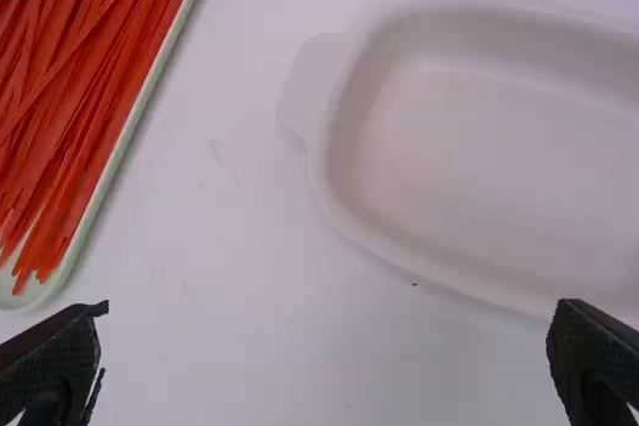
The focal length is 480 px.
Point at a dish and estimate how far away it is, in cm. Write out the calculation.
Pixel: (505, 163)
Edges: (470, 295), (533, 13)
Apparent span = sqrt((533 - 470)**2 + (295 - 13)**2) = 289 px
True span ~ 14.4 cm
Distance = focal length * true span / apparent span = 480 * 14.4 / 289 = 23.9 cm
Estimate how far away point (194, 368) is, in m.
0.26
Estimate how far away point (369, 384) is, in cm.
24.0
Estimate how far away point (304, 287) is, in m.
0.26
